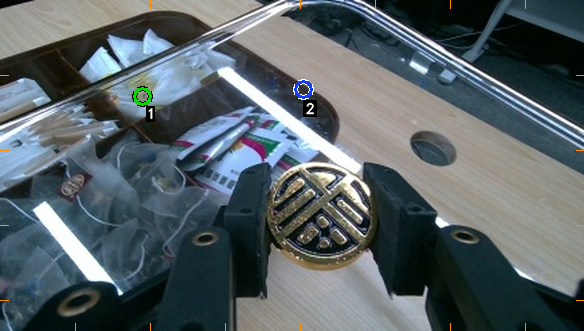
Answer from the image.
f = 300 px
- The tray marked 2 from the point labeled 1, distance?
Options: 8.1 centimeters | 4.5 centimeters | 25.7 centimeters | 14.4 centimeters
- 14.4 centimeters
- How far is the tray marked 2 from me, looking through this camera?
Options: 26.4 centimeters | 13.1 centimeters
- 26.4 centimeters
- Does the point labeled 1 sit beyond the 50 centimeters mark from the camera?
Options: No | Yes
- No
